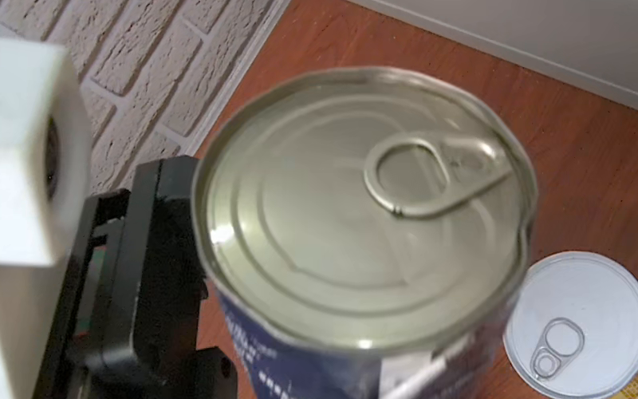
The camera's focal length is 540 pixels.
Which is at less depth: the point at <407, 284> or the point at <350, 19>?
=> The point at <407, 284>
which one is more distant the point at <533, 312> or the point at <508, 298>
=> The point at <533, 312>
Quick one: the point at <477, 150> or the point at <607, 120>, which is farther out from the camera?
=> The point at <607, 120>
